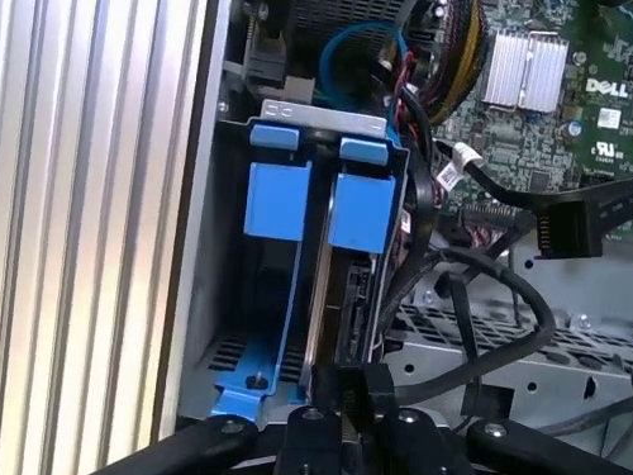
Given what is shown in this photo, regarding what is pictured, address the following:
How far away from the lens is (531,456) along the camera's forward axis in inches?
3.99

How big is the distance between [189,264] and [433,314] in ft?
0.614

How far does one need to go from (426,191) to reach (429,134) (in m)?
0.040

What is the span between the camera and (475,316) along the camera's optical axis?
0.320 m

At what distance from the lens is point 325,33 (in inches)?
9.67

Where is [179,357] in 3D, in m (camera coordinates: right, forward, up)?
(-0.047, 0.170, -0.041)

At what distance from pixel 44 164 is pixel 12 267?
0.074m

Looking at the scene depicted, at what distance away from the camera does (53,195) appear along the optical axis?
32.7 cm

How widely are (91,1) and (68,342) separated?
0.227 m

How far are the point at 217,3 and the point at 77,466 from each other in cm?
33.4

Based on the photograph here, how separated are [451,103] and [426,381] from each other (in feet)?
0.437

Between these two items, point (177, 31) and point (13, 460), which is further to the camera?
point (13, 460)

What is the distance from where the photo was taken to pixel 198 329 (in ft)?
0.701

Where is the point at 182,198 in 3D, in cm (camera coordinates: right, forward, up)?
(-4.4, 16.4, 1.3)

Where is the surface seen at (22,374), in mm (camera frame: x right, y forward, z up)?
(-203, 340, -94)

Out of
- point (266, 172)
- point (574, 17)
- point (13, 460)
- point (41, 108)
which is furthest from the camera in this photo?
point (13, 460)

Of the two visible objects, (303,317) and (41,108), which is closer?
(303,317)

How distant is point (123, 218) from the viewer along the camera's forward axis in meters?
0.331

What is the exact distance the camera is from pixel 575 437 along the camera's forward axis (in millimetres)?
236

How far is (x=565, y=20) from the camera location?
0.982 feet

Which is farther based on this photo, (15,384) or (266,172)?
(15,384)

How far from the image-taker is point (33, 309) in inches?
13.20

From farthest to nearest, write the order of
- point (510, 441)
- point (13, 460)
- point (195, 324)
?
1. point (13, 460)
2. point (195, 324)
3. point (510, 441)
